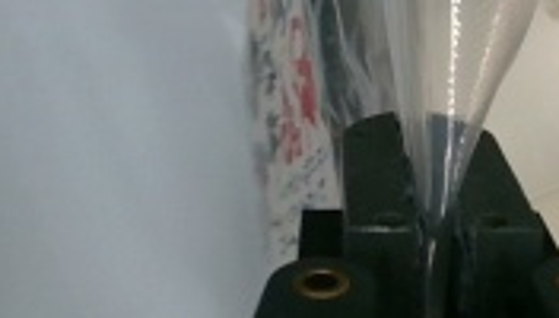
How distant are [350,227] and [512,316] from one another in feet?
0.071

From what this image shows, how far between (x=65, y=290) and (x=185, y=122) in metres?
0.108

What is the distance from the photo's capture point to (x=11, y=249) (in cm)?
37.4

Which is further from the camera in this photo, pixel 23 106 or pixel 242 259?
pixel 23 106

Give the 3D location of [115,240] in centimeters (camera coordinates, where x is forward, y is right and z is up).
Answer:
(37.6, -8.5, -4.2)

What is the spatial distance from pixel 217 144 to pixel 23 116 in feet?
0.355

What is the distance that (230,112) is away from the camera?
39.9 cm

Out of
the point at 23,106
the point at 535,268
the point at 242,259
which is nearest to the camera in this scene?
the point at 535,268

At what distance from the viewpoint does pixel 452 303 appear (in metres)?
0.083

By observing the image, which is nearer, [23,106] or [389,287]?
[389,287]

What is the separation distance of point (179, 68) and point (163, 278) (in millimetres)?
120

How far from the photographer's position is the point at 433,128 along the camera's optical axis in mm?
90

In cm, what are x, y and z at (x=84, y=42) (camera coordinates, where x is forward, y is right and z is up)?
(41.2, -11.2, 6.8)

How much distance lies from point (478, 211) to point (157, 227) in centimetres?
31.0

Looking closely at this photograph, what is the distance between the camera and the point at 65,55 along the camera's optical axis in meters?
0.409

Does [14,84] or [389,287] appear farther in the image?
[14,84]

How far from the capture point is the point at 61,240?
376 mm

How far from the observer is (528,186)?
0.382 metres

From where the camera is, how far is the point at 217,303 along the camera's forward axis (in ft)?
1.199

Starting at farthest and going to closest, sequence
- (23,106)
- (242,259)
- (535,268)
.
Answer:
(23,106) > (242,259) > (535,268)

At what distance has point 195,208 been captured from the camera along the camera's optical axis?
382 mm

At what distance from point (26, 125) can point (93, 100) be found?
3.8cm

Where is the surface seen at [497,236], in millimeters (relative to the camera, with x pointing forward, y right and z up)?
(78, 25, -9)
